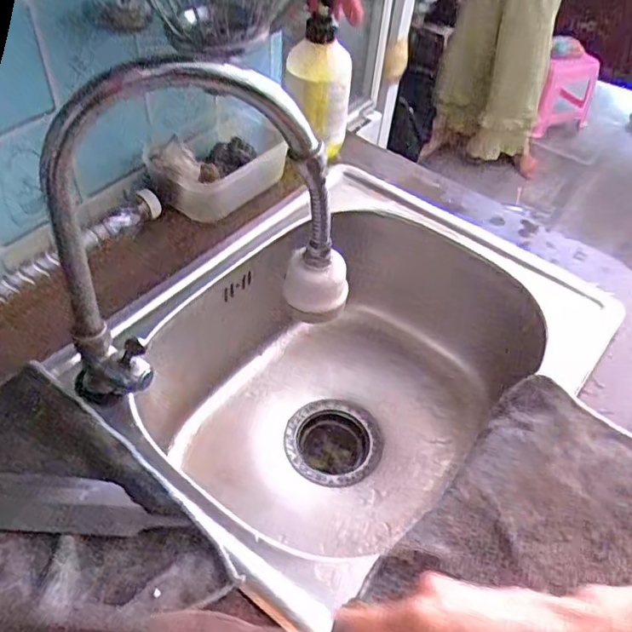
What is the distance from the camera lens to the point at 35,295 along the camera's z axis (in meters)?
0.543

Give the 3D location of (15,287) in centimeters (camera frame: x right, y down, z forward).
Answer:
(-26.3, -2.5, 53.4)

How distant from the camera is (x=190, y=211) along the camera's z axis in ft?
2.182

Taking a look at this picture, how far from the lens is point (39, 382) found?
0.505m

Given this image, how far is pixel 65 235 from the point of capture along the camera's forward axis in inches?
15.65

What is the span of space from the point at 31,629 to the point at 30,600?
0.018 m

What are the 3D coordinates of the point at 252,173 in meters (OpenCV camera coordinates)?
(-0.064, -0.143, 0.611)

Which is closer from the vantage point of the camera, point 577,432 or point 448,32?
point 577,432

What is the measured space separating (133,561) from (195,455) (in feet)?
0.787

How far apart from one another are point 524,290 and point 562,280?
0.042m

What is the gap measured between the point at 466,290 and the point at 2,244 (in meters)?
0.489

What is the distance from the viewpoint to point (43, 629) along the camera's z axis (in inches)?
15.02

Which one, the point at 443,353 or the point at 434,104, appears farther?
the point at 434,104

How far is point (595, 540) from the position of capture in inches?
18.01

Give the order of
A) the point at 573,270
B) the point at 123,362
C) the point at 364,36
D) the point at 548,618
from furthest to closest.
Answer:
the point at 364,36, the point at 573,270, the point at 123,362, the point at 548,618

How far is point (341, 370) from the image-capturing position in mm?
780

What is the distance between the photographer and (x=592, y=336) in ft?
2.086

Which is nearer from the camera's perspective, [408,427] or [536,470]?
[536,470]

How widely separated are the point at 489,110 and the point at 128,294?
1.678 metres

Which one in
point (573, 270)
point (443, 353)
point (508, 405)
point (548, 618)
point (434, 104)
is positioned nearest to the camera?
point (548, 618)

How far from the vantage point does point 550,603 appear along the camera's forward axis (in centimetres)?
28.1

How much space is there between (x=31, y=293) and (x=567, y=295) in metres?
0.525

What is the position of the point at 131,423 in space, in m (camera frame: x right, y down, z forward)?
(-0.148, 0.087, 0.491)
